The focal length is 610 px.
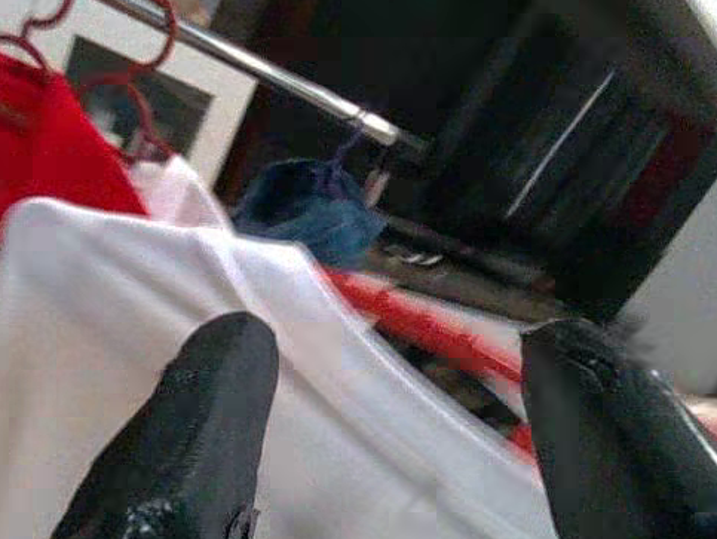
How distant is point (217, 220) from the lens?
20.14 inches

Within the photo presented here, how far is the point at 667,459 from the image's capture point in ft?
0.21

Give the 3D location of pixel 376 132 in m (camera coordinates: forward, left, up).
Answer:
(0.675, -0.019, 0.150)

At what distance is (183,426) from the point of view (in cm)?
6.7

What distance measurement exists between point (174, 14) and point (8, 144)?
0.16 meters

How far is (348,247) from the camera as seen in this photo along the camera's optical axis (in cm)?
61.8

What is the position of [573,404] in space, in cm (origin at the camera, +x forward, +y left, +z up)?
(8.0, -2.9, -1.8)

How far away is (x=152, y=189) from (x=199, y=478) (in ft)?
1.54

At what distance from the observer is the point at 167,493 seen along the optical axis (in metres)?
0.06

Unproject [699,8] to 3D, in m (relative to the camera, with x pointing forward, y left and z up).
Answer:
(1.083, -0.598, 0.457)

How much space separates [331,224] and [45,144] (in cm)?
27.5

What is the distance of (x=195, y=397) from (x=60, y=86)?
17.70 inches

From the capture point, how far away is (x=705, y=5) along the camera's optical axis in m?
1.09

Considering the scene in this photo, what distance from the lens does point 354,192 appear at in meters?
0.68

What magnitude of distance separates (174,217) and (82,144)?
92 millimetres

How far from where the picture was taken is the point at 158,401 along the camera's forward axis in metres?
0.07

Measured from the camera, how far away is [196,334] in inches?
3.44
